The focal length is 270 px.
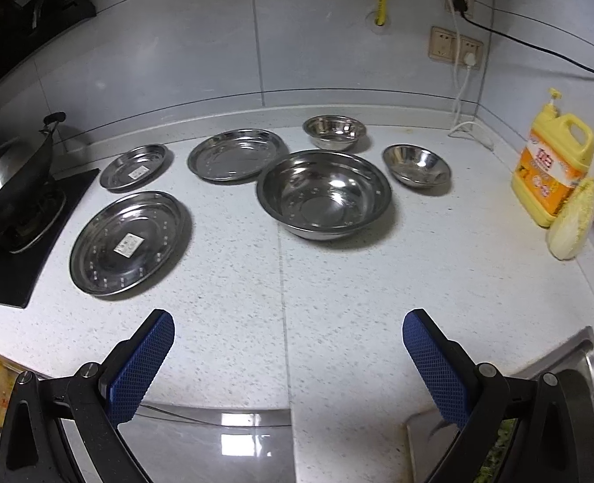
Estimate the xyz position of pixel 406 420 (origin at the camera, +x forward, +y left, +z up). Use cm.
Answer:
(19.5, -10.2, -16.5)

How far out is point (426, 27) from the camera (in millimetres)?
401

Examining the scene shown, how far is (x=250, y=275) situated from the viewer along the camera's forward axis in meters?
0.310

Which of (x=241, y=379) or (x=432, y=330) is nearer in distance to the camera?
(x=432, y=330)

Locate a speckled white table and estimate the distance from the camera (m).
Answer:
(329, 290), 0.295 m

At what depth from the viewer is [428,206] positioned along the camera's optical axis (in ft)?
1.268

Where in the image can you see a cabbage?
(572, 220)

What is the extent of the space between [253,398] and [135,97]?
62.5 centimetres

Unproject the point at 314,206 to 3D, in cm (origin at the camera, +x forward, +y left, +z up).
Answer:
(38.5, -2.5, 5.1)

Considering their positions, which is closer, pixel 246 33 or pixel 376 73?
pixel 246 33

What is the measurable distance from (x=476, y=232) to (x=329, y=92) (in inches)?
16.31

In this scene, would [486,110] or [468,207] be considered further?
[486,110]

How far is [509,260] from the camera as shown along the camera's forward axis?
0.310 meters

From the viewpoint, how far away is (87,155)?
532mm

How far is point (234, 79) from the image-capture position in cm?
48.6

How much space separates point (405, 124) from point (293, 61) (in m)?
0.305

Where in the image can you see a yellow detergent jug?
(552, 167)

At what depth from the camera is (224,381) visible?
22.7cm

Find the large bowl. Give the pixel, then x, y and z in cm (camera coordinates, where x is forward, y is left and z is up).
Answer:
[324,193], at (40.2, -4.2, 7.1)

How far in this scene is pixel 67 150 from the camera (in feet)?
1.686

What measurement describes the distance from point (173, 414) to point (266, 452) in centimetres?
9.6
